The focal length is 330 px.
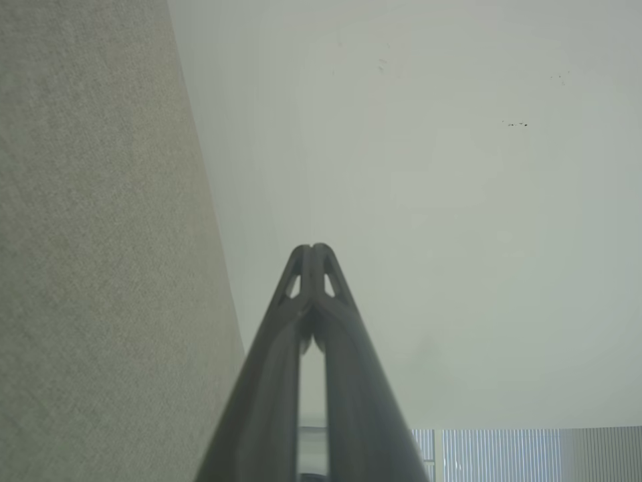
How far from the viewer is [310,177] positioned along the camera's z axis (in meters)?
0.629

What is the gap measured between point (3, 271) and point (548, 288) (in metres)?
0.873

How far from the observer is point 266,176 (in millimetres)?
631

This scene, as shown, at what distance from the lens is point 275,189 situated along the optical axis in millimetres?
646

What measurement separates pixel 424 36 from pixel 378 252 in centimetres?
41.9

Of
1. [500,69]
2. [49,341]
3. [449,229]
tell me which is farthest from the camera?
[449,229]

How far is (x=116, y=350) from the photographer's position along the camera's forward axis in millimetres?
203

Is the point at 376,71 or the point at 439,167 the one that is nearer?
the point at 376,71

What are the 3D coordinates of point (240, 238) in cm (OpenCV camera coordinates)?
(-17.7, -0.5, 71.6)

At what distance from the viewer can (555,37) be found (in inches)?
19.31

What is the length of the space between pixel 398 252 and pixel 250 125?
40.8 cm

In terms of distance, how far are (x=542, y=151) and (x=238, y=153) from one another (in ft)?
1.817

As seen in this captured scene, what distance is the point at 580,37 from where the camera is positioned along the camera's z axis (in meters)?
0.490

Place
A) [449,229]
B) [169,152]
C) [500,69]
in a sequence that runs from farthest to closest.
1. [449,229]
2. [500,69]
3. [169,152]

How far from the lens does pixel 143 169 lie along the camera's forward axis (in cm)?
23.2

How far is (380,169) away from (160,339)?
48.3 centimetres

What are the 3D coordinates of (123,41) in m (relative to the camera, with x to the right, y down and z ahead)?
(-0.129, -0.129, 0.204)

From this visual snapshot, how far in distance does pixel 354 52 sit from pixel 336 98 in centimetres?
7.6

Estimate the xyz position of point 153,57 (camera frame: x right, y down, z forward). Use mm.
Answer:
(-128, -140, 242)

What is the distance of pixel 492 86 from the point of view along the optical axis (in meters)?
0.532

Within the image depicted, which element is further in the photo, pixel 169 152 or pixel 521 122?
pixel 521 122

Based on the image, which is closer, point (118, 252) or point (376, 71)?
point (118, 252)

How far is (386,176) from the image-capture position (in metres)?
0.626
